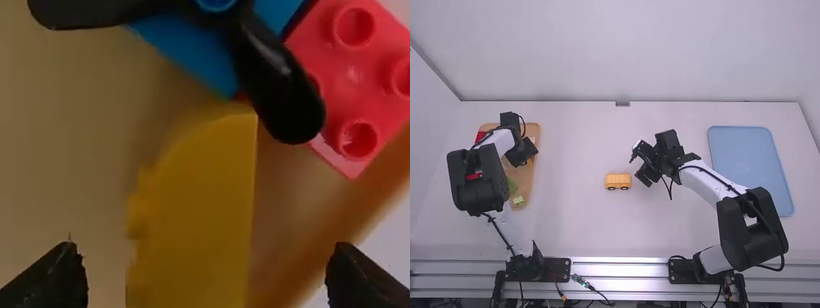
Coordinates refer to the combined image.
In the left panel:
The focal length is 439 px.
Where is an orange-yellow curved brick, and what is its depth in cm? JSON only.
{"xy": [203, 251], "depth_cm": 8.5}
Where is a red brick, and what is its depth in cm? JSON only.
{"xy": [365, 72], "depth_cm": 9.1}
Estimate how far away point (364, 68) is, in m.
0.091
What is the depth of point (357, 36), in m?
0.089
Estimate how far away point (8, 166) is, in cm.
11.3
